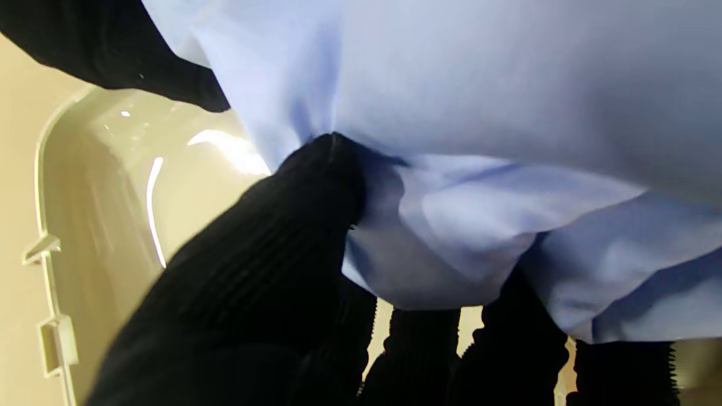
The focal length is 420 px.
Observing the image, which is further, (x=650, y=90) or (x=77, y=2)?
(x=77, y=2)

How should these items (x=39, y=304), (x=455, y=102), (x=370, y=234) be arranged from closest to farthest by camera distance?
(x=455, y=102), (x=370, y=234), (x=39, y=304)

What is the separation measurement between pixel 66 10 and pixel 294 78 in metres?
0.08

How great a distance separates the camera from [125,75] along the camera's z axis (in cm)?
14.2

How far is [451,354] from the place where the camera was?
0.11 meters

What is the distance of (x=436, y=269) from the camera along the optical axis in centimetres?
10.2

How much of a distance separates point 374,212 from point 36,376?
249 mm

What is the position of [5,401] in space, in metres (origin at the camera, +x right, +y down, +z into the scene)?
(-0.193, 0.108, 0.225)

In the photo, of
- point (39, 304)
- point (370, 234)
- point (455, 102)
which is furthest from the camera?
point (39, 304)

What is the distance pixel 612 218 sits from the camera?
8.0 cm

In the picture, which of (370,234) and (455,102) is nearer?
(455,102)

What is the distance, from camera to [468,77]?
0.07m

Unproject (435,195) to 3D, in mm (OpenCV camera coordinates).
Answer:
(17, -2, 93)

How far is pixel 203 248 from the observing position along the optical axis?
2.58 inches

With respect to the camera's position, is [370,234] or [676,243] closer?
[676,243]

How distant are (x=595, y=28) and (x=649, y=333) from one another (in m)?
0.07

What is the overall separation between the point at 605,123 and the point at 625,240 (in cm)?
2.6

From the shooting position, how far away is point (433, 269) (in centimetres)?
10.2

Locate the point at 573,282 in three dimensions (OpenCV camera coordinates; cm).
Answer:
(4.7, 1.8, 9.1)

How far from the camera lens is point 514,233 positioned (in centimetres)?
8.3

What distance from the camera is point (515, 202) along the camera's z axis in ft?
0.26

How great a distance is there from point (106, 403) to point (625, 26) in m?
0.09
